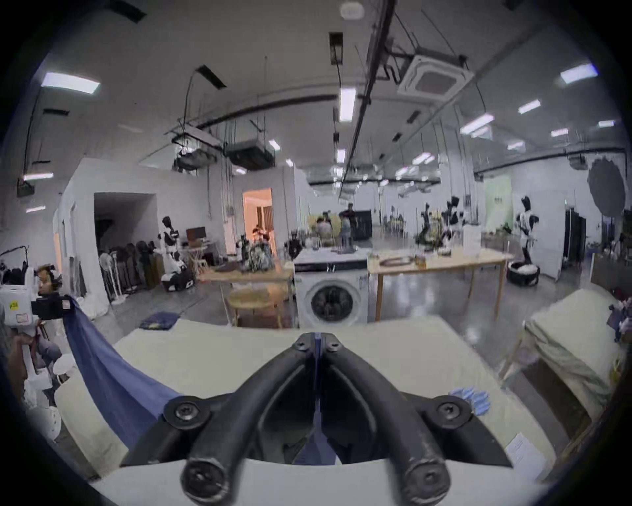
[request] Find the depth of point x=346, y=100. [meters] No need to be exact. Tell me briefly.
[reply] Close to 2.7 m.
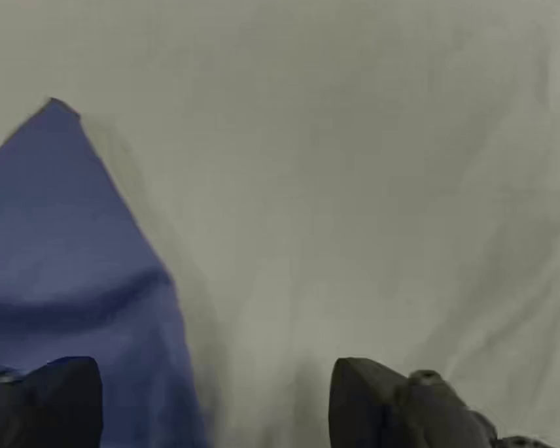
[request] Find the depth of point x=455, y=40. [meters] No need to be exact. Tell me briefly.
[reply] Close to 0.2 m.
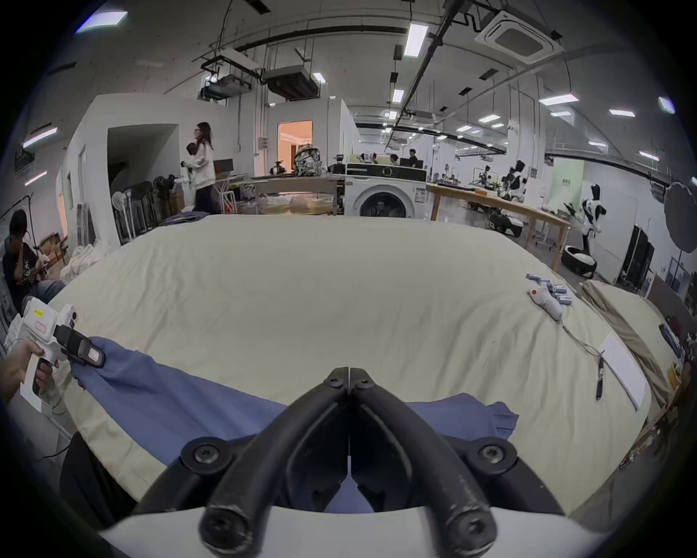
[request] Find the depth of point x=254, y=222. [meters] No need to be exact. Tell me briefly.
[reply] Close to 0.9 m.
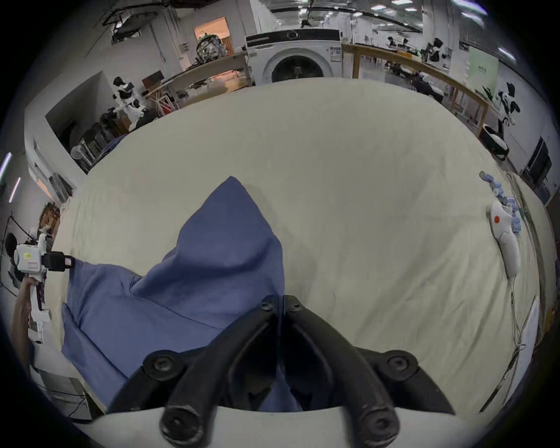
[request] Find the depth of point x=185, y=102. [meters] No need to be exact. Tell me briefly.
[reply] Close to 1.2 m.
